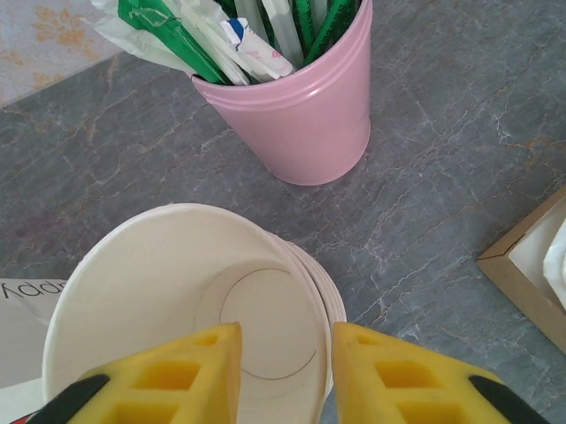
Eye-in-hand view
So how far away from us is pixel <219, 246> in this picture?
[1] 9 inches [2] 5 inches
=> 2
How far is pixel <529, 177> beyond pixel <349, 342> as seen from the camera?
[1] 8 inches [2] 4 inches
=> 1
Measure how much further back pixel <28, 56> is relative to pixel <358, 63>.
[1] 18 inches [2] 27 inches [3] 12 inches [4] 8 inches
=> 4
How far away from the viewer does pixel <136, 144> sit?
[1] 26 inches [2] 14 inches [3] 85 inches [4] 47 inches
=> 2
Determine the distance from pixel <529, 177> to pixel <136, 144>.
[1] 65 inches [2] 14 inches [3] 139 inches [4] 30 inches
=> 2
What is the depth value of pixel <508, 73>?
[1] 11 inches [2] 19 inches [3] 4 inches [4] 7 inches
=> 1
